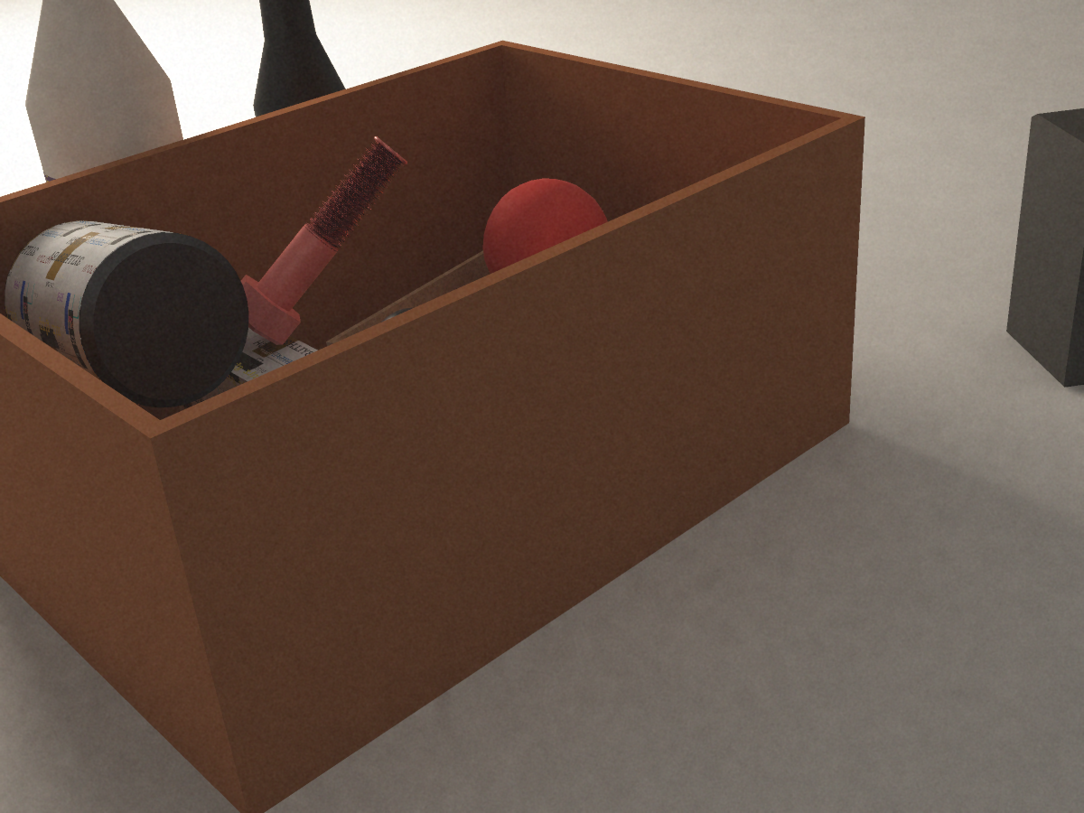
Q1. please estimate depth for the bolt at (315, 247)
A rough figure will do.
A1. 24 inches.

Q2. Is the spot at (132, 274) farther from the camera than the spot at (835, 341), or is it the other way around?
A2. The spot at (835, 341).

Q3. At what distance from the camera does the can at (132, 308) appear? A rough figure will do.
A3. 21 inches.

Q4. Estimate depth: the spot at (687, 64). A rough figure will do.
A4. 52 inches.

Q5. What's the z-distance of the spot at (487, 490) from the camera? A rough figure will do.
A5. 21 inches.

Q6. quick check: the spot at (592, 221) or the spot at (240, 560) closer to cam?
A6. The spot at (240, 560).

